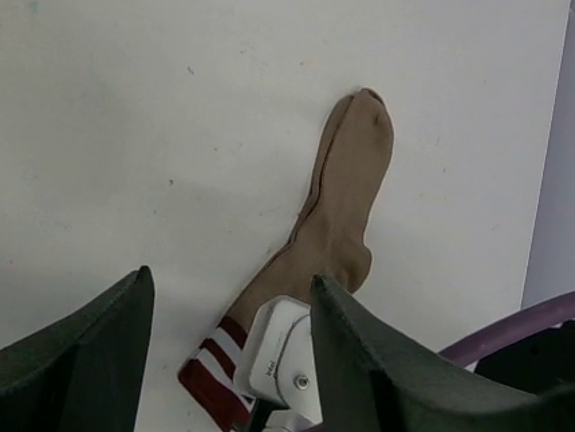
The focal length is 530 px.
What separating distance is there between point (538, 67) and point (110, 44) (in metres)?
0.617

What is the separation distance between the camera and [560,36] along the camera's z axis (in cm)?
77.0

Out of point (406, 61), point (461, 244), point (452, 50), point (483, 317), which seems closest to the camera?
point (406, 61)

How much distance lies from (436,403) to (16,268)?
27.4 centimetres

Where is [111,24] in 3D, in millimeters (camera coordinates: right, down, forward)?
(-104, -114, 305)

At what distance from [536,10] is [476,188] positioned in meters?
0.268

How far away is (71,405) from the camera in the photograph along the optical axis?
0.082m

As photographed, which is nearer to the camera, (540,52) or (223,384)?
(223,384)

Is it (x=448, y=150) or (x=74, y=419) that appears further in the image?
(x=448, y=150)

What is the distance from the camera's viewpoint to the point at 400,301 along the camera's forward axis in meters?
0.543

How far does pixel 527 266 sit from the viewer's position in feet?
2.493

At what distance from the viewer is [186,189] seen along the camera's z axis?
35.2 centimetres

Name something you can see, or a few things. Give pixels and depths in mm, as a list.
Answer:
- tan sock [341,212]: 464 mm

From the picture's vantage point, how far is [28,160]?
27.9 centimetres

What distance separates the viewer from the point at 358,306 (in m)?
0.117

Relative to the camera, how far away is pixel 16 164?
0.275m

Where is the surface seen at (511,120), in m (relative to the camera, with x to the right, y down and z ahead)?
(0.283, -0.121, 0.683)

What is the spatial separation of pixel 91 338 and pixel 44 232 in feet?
0.724
